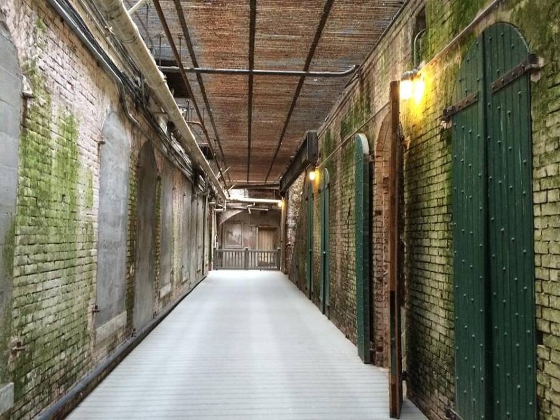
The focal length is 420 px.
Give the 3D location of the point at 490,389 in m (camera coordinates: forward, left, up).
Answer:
(2.67, -1.35, -1.15)

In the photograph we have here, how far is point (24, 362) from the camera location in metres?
3.00

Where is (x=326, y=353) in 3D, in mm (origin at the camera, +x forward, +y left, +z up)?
(5629, -625, -1929)

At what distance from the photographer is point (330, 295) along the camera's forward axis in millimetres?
7809

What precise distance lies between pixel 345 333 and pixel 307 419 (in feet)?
10.3

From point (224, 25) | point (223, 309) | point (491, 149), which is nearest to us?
point (491, 149)

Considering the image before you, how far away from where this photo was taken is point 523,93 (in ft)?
7.72

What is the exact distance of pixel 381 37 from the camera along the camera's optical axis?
497 centimetres

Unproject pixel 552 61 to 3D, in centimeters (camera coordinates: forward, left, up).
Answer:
(212, -139, 75)

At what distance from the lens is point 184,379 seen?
4527 mm

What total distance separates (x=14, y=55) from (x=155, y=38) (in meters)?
3.25

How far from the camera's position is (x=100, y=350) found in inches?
182

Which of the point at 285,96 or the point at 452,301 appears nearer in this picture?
the point at 452,301

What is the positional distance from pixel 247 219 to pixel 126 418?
21.7 meters

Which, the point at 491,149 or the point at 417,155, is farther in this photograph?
the point at 417,155

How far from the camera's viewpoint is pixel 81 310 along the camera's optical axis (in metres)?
4.08

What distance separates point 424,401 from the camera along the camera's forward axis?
3.69 meters

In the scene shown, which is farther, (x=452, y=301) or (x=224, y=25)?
(x=224, y=25)

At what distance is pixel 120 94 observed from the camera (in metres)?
5.08

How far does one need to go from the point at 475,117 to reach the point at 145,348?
16.4ft

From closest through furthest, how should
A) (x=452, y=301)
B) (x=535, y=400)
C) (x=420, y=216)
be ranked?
(x=535, y=400), (x=452, y=301), (x=420, y=216)

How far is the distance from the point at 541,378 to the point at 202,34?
16.3ft

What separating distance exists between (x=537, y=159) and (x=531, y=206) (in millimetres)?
253
